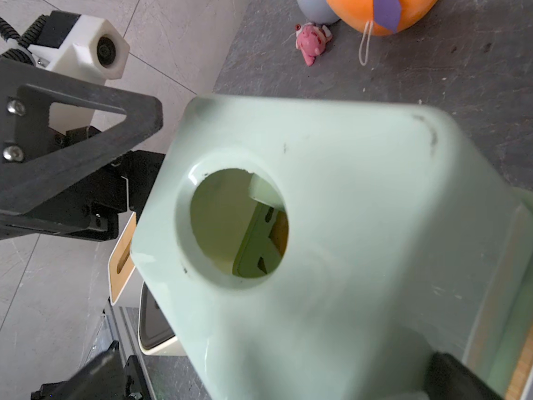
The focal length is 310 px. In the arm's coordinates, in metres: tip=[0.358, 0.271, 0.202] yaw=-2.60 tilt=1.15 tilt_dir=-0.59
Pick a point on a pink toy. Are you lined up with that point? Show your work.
Pink toy: pixel (313, 38)
Where the gripper would land if it went straight down: (281, 367)
Offset right in the image ≈ -0.082 m (measured in the arm's xy plane; from this camera angle, the point appears right of the landing spot)
Offset up in the image ≈ 0.357 m
Image right, in the arm's axes = (cos(yaw), sin(yaw)) = (cos(-2.60), sin(-2.60)) = (-0.857, -0.516)
Image up, in the arm's axes = (-sin(yaw), cos(yaw)) = (0.516, -0.857)
Move = offset right · image right + offset up · image up = -0.082 · (-0.857, -0.516) + 0.357 · (0.516, -0.857) = (0.254, -0.264) m
Target = tip + move = (0.358, 0.271) + (0.254, -0.264) = (0.612, 0.007) m
Distance to move = √(0.254² + (-0.264)²) = 0.366 m
Lined up (within 0.02 m)? 0.366 ≥ 0.02, so no
